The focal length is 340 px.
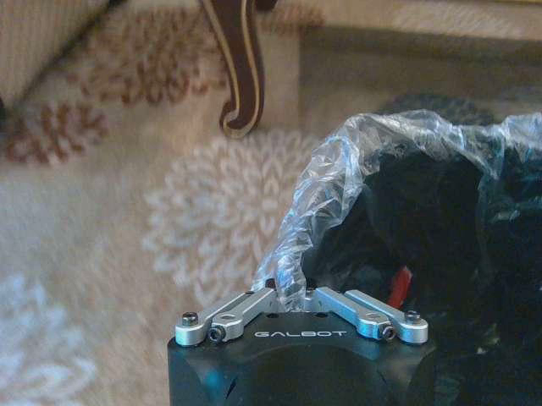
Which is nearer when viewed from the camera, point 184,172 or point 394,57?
point 184,172

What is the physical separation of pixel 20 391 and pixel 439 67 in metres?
1.202

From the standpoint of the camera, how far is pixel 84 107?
789mm

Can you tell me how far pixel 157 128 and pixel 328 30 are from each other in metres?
0.710

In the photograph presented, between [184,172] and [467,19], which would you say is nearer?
[184,172]

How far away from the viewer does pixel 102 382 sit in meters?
0.429

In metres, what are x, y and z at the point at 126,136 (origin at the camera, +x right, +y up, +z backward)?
(-0.321, 0.157, -0.732)

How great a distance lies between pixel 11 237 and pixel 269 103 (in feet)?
1.979

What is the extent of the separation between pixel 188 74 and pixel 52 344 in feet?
2.341

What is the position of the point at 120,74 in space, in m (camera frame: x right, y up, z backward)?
(-0.407, 0.359, -0.889)

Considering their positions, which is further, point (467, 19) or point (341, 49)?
point (467, 19)

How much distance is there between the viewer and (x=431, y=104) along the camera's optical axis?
87.2 centimetres

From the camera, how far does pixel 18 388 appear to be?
42.1 cm

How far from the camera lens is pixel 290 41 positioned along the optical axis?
105.5 centimetres

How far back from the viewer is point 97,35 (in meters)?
1.014

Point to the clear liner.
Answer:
(316,211)

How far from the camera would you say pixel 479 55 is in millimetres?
1064

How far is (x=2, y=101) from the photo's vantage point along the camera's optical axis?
0.678 metres
